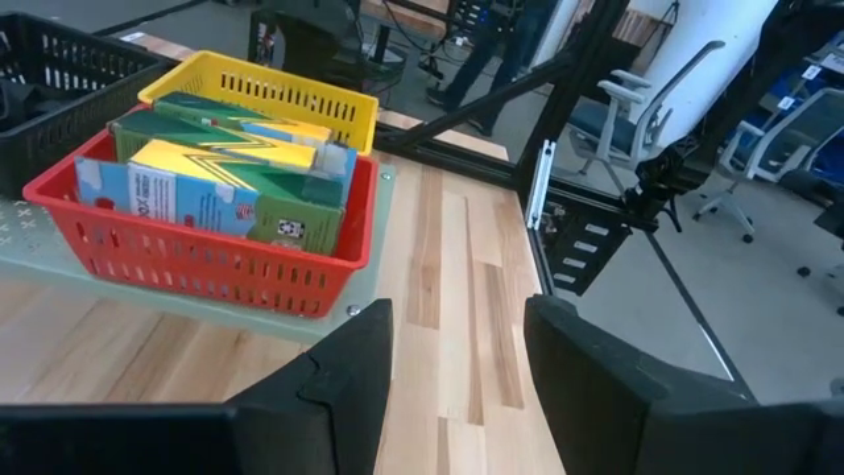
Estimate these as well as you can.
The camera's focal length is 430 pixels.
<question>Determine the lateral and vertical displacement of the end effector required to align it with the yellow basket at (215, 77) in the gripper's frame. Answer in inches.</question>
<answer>Shift 7.5 inches to the left and 2.5 inches up.</answer>
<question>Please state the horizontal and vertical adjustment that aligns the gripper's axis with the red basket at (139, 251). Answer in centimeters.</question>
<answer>Aligning the claw with the red basket at (139, 251) in gripper coordinates takes 15.3 centimeters to the left and 2.1 centimeters down.</answer>
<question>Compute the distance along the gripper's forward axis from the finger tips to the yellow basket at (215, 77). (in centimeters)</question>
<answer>29.1 centimeters more.</answer>
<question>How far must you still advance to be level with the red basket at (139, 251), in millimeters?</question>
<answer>99 millimeters in the pointing direction.</answer>
